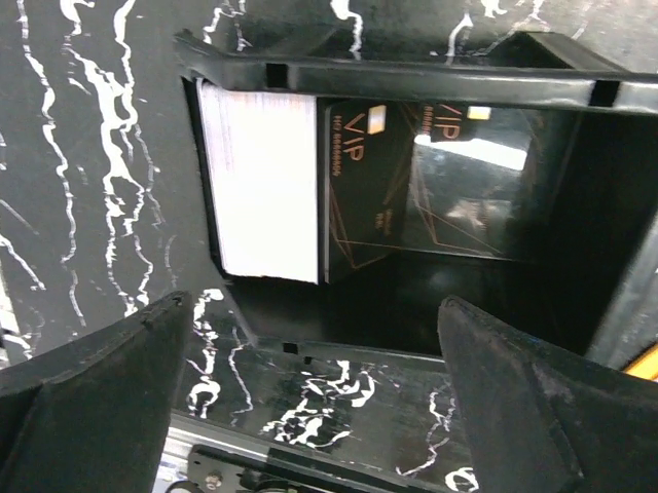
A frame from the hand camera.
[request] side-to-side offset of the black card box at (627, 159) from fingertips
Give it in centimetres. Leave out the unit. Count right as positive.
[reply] 10.5
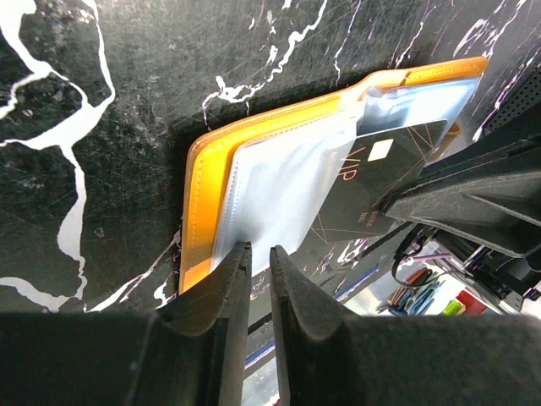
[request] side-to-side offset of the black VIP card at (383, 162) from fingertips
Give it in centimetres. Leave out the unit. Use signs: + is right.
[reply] 5.4
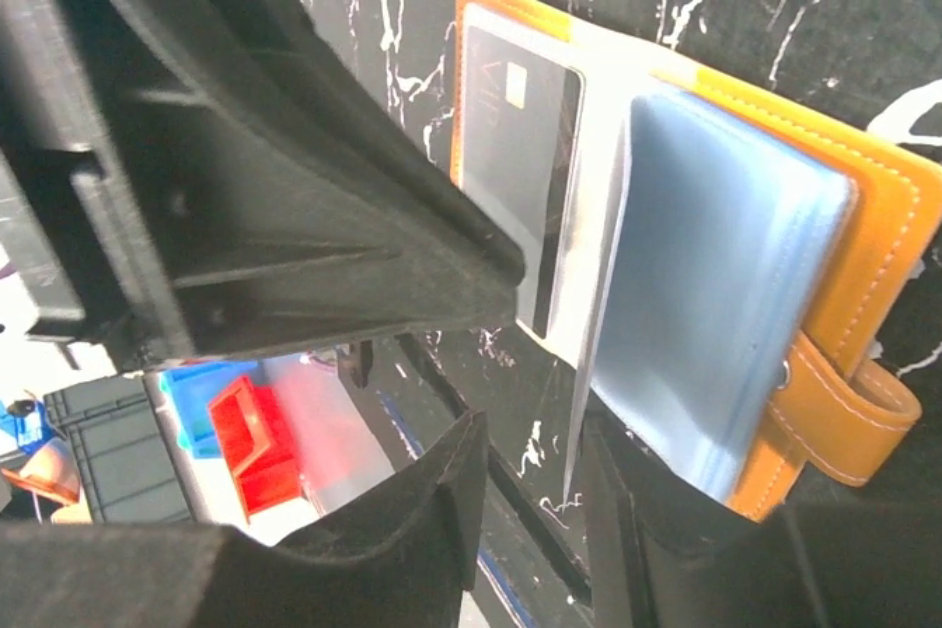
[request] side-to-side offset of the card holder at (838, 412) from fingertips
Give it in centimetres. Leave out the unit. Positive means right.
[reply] 6.0
